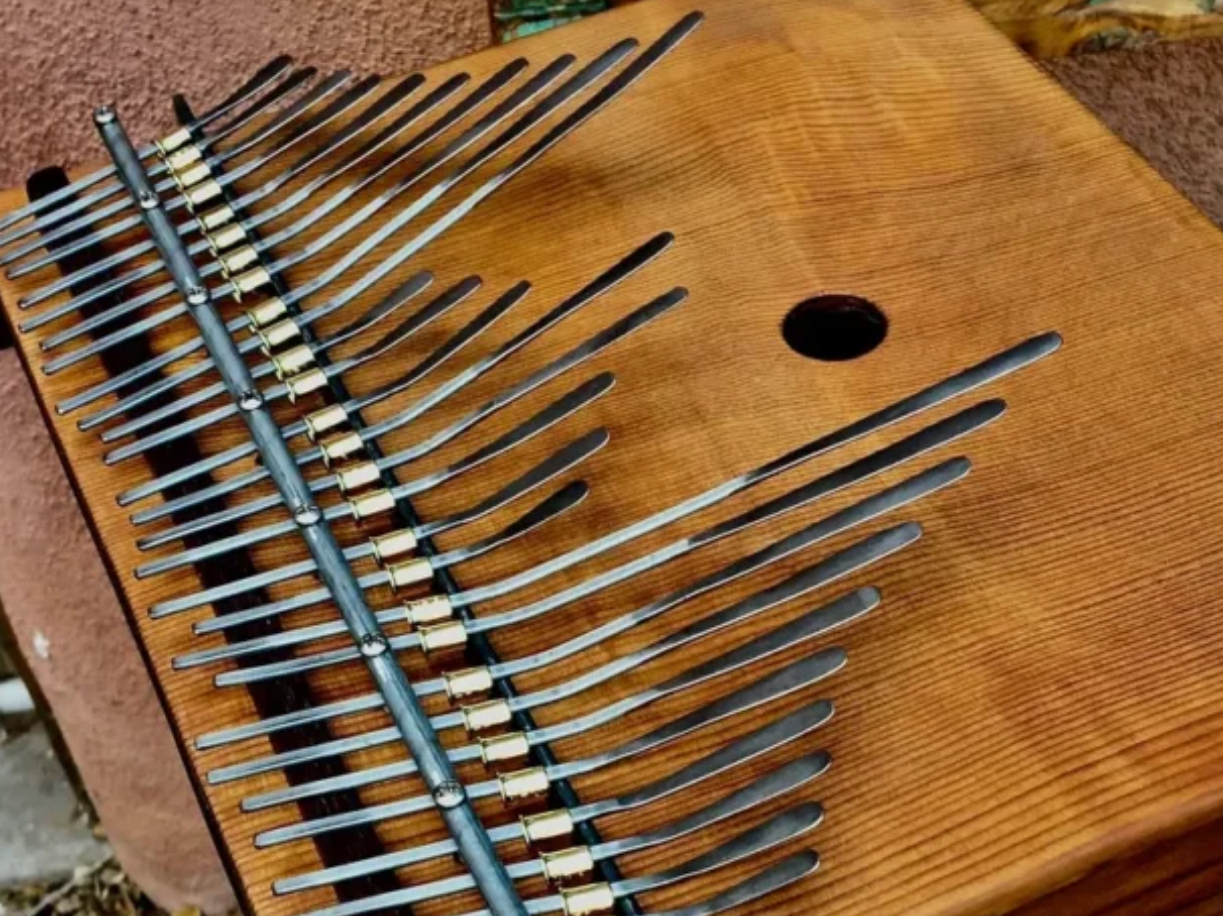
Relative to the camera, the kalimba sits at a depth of 18.8 inches.
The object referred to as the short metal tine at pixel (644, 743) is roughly 4.2 inches long.
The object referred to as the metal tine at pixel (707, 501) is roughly 6.1 inches long.
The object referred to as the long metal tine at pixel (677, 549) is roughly 5.9 inches long.
